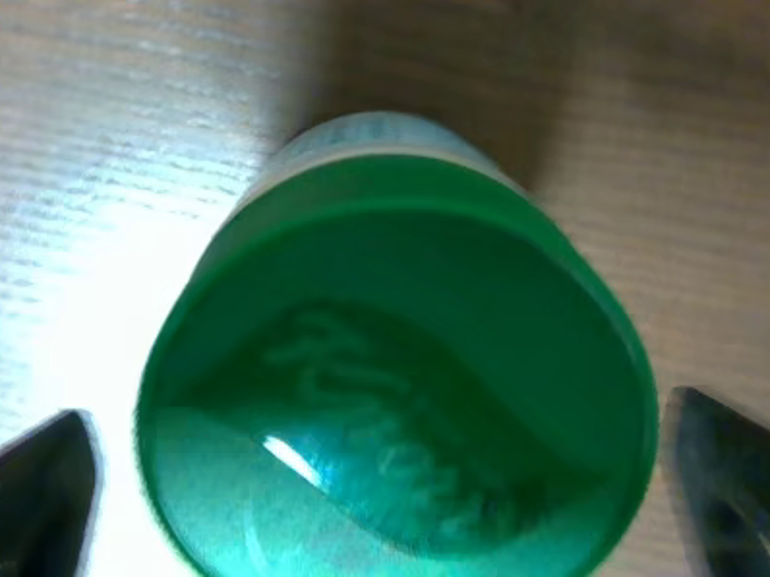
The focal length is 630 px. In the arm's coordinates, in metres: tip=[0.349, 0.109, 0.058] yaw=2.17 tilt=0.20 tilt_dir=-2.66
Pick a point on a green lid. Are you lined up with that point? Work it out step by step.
Green lid: pixel (397, 405)
Spot straight below the gripper: (366, 456)
Gap right in the picture ≈ 0.003 m
Gap up in the picture ≈ 0.017 m
Picture right, in the arm's axes = (cos(yaw), sin(yaw)) = (cos(2.17), sin(2.17)) = (-0.564, 0.826)
Picture up, in the arm's axes = (-sin(yaw), cos(yaw)) = (-0.826, -0.564)
Move = gap right × picture right + gap up × picture up = 0.003 × (-0.564, 0.826) + 0.017 × (-0.826, -0.564) = (-0.016, -0.007) m
Target = tip + move = (0.349, 0.109) + (-0.016, -0.007) = (0.333, 0.102) m
Distance to move = √((-0.016)² + (-0.007)²) = 0.017 m
Lined up (within 0.02 m)? 0.017 < 0.02, so yes
